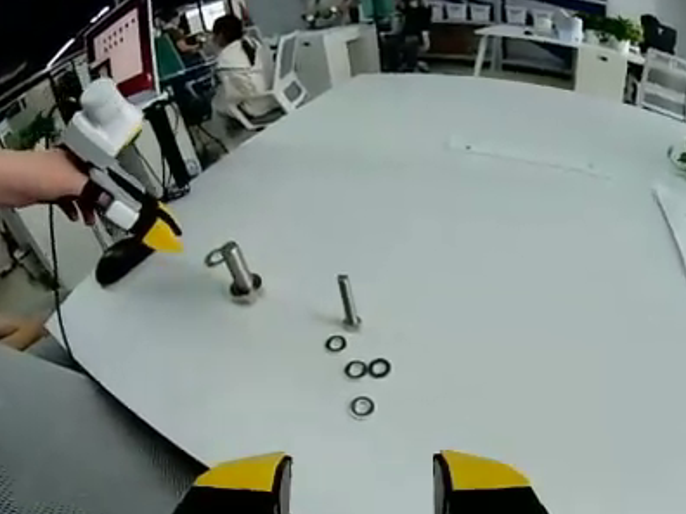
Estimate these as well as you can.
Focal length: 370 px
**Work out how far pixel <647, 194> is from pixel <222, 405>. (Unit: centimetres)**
Roughly 65.3 centimetres.

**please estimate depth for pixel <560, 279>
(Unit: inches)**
Its depth is about 13.1 inches.

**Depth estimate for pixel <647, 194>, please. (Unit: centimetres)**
Around 42.8 centimetres.

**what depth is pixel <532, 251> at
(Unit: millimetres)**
372 millimetres.

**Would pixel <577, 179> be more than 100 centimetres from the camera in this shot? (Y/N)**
N

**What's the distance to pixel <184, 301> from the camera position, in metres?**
0.406 metres, roughly.

